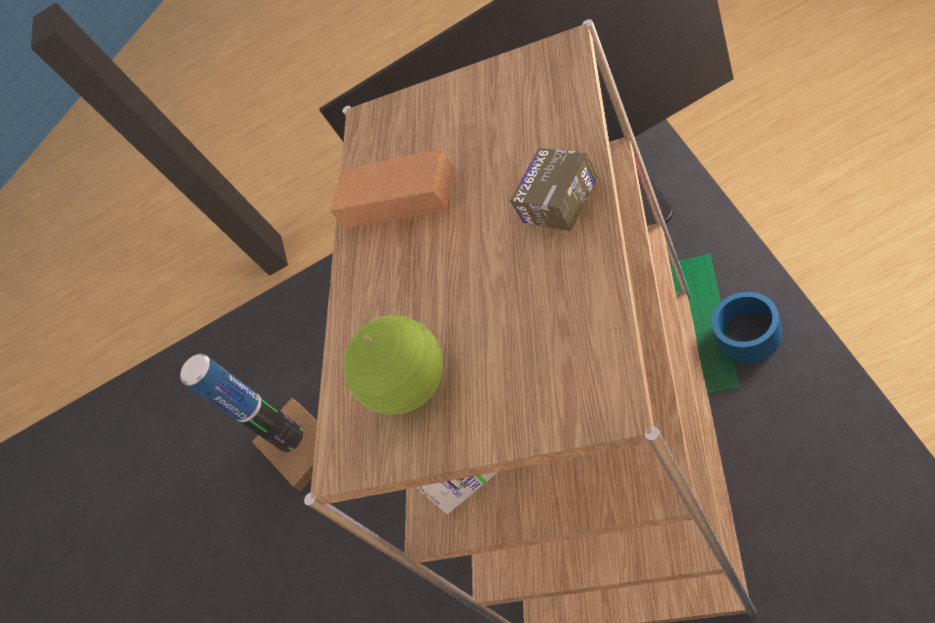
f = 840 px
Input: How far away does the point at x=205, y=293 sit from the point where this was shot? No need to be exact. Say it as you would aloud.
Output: Nine feet.
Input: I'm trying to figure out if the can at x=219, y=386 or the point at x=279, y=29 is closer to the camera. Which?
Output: The can at x=219, y=386.
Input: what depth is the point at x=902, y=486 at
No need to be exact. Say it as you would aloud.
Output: Three feet.
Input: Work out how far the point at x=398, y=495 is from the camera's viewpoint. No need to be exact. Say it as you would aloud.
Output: Four feet.
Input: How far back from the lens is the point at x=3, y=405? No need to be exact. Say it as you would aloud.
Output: Ten feet.
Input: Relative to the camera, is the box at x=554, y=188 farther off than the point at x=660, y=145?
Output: No.
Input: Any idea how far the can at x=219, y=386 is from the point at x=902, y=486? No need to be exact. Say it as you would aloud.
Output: Three feet.
